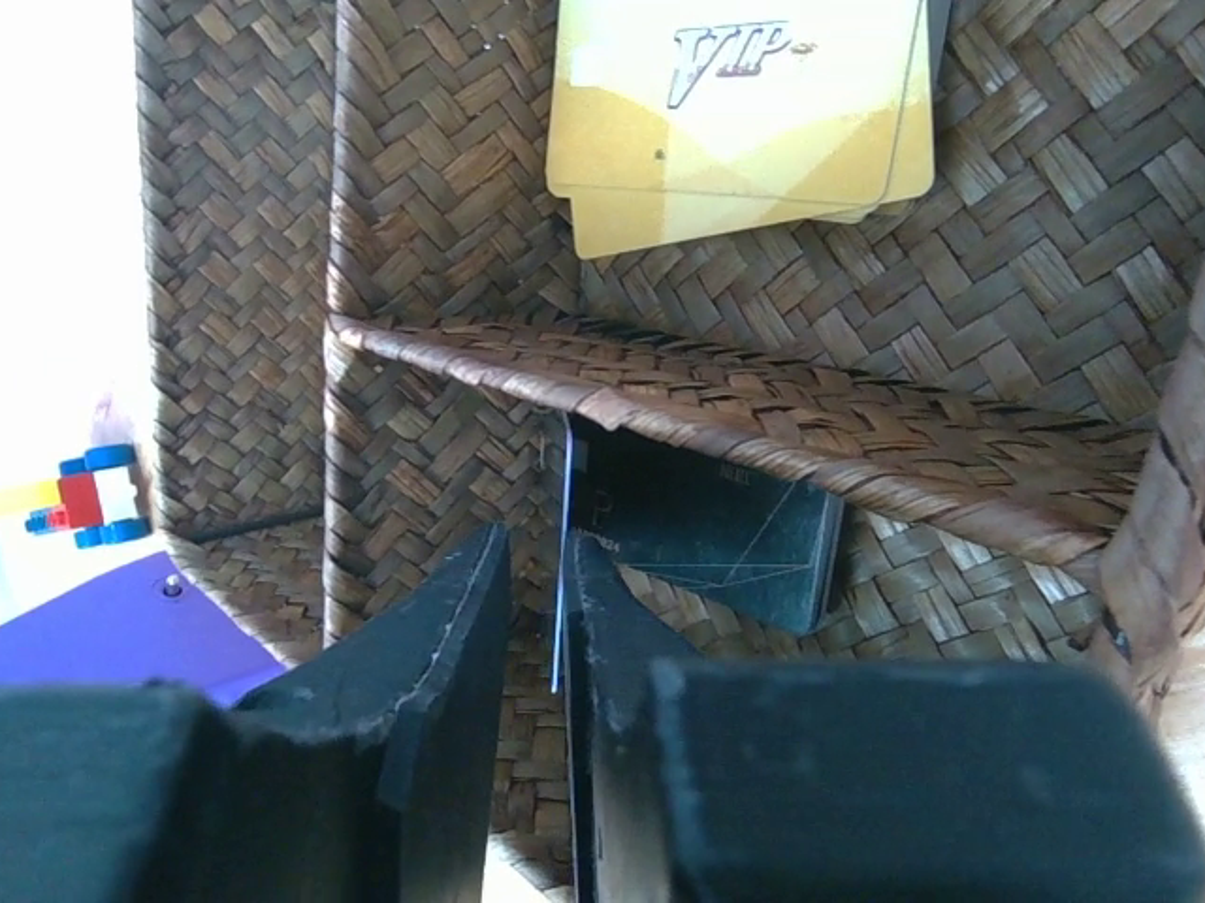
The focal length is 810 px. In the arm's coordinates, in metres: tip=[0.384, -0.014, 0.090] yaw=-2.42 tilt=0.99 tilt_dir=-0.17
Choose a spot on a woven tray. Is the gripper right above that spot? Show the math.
Woven tray: at (981, 358)
Going straight down, the gripper lands at: (712, 492)
Error right in the picture: about 0.053 m
Error up in the picture: about 0.033 m
Picture right, in the arm's axes = (cos(yaw), sin(yaw)) = (cos(-2.42), sin(-2.42)) = (-0.751, -0.661)
Picture up, in the arm's axes = (-sin(yaw), cos(yaw)) = (0.661, -0.751)
Move = error right * picture right + error up * picture up = 0.053 * (-0.751, -0.661) + 0.033 * (0.661, -0.751) = (-0.018, -0.060) m
Target = tip + move = (0.384, -0.014) + (-0.018, -0.060) = (0.366, -0.074) m
Distance to move = sqrt((-0.018)^2 + (-0.060)^2) = 0.063 m
Lined up (within 0.02 m)? 0.063 >= 0.02, so no
